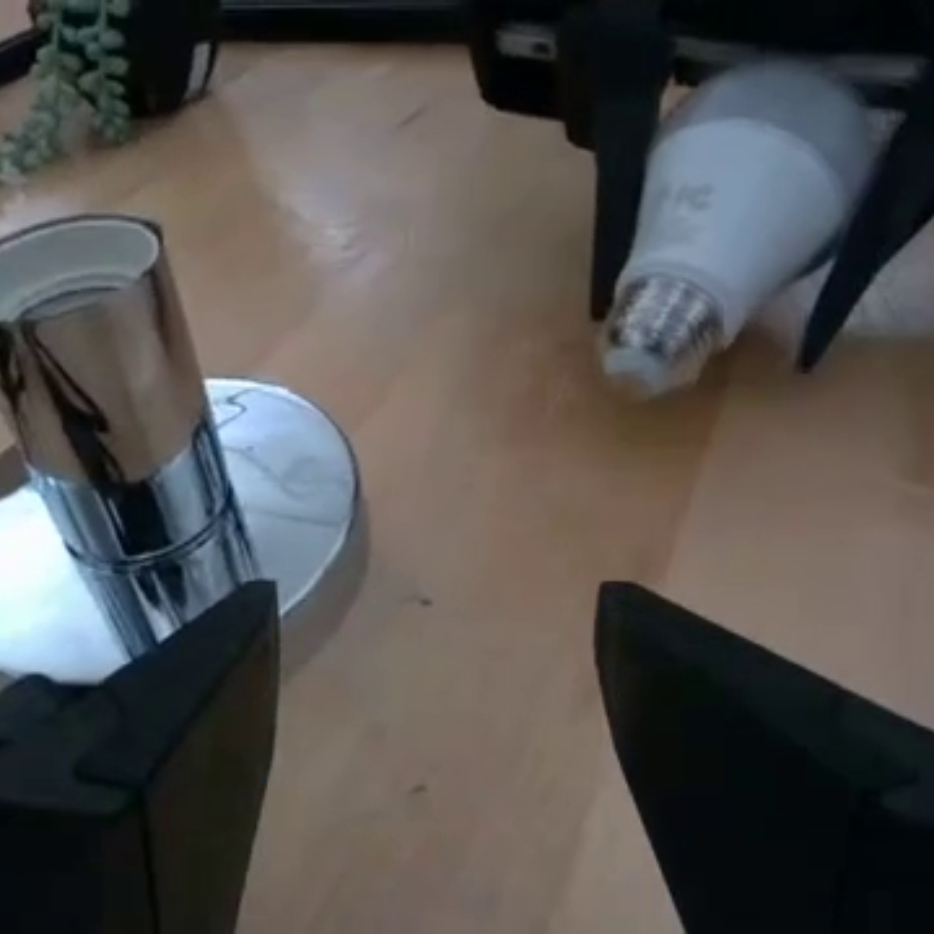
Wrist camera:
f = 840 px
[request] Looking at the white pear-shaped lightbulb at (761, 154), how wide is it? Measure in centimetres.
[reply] Around 4.3 centimetres
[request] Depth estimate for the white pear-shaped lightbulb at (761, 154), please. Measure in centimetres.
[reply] Around 19.8 centimetres
